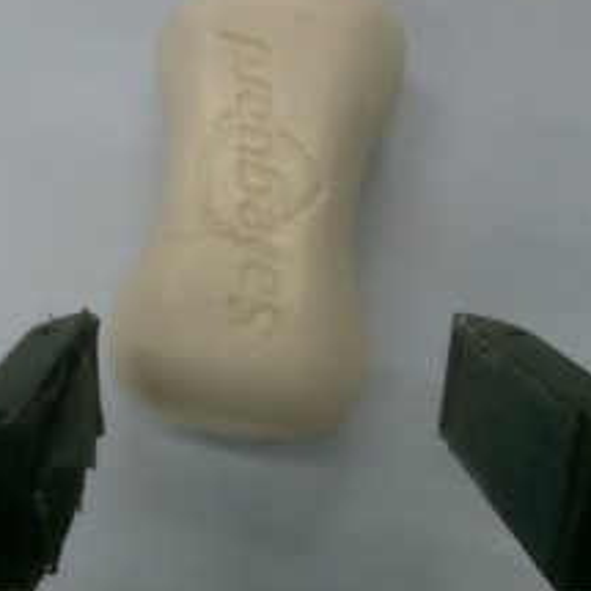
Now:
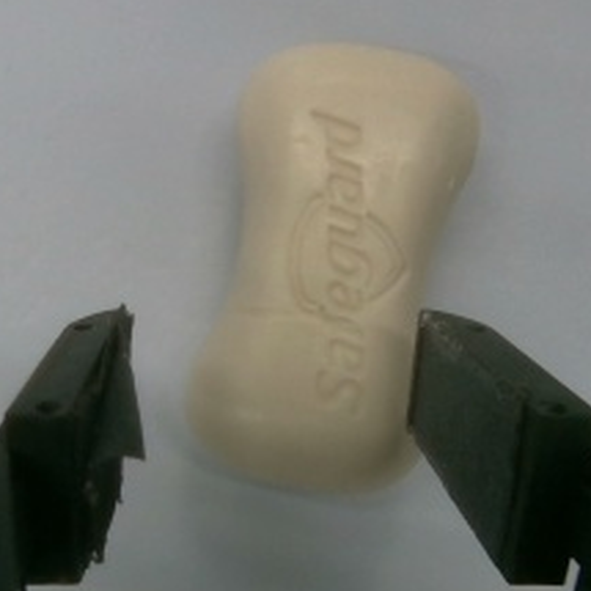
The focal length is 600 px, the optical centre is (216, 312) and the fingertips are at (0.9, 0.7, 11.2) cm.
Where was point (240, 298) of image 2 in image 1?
[154, 228]
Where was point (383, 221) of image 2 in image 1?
[295, 138]
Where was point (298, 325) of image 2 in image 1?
[208, 249]
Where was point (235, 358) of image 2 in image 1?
[146, 289]
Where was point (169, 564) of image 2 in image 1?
[109, 530]
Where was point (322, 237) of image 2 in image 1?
[232, 157]
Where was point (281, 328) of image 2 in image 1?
[191, 253]
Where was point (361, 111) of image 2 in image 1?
[269, 27]
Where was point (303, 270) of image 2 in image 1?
[213, 192]
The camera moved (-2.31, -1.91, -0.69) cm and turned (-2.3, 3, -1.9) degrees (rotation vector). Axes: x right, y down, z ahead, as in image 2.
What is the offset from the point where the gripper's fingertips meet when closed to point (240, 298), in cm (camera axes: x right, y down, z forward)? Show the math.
Same point in image 1: (154, 228)
Lens distortion: small
Without the rotation = (154, 228) rotated by (2.3, -3, 1.9) degrees = (125, 200)
Shift in x = 125 − 240 = -115 px
Pixels from centre = 125 − 216 = -91 px
Depth = (focal length × move right − pixels from centre × move ahead) ÷ shift = (600 × (-2.31) − (-91) × (-0.69)) ÷ (-115) = (-1386 − 62.79) ÷ (-115) = -1448.79 ÷ (-115) = 12.6 cm
Right of the camera = (x − centre x) × depth ÷ focal length = (240 − 216) × 12.6 ÷ 600 = 0.5 cm
Down from the camera = (y − centre y) × depth ÷ focal length = (298 − 312) × 12.6 ÷ 600 = -0.3 cm
Offset = (right, down, depth) − fingertips = (0.5, -0.3, 12.6) − (0.9, 0.7, 11.2) = (-0.4, -1.0, 1.4) cm
Between the fingers? no
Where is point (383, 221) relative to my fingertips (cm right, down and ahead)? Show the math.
Same point in image 1: (295, 138)
Lens distortion: small
Without the rotation = (295, 138) rotated by (2.3, -3, 1.9) degrees = (270, 115)
Shift in x = 270 − 383 = -113 px
Pixels from centre = 270 − 216 = 54 px
Depth = (focal length × move right − pixels from centre × move ahead) ÷ shift = (600 × (-2.31) − 54 × (-0.69)) ÷ (-113) = (-1386 − (-37.26)) ÷ (-113) = -1348.74 ÷ (-113) = 11.9 cm
Right of the camera = (x − centre x) × depth ÷ focal length = (383 − 216) × 11.9 ÷ 600 = 3.3 cm
Down from the camera = (y − centre y) × depth ÷ focal length = (221 − 312) × 11.9 ÷ 600 = -1.8 cm
Offset = (right, down, depth) − fingertips = (3.3, -1.8, 11.9) − (0.9, 0.7, 11.2) = (2.4, -2.5, 0.7) cm
Between the fingers? no
